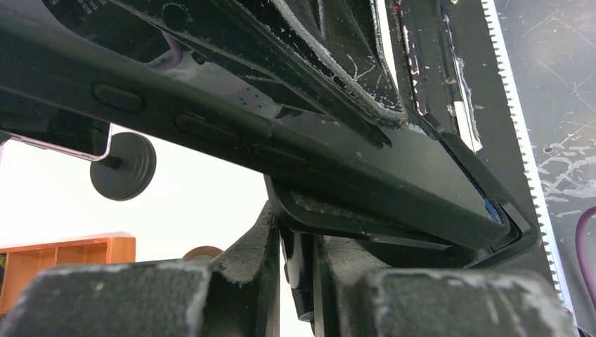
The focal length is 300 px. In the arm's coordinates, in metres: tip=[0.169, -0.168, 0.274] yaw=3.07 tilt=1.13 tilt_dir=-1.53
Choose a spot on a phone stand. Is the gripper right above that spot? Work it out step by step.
Phone stand: at (123, 172)
Spot straight below the gripper: (348, 228)
Error right in the picture ≈ -0.343 m
Error up in the picture ≈ 0.093 m
Picture right, in the arm's axes = (cos(yaw), sin(yaw)) = (cos(3.07), sin(3.07)) = (-0.997, 0.072)
Picture up, in the arm's axes = (-sin(yaw), cos(yaw)) = (-0.072, -0.997)
Move = error right * picture right + error up * picture up = -0.343 * (-0.997, 0.072) + 0.093 * (-0.072, -0.997) = (0.335, -0.117) m
Goal = tip + move = (0.169, -0.168) + (0.335, -0.117) = (0.504, -0.285) m
Distance to move = sqrt(0.335^2 + (-0.117)^2) = 0.355 m
Lined up (within 0.02 m)? 0.355 >= 0.02, so no
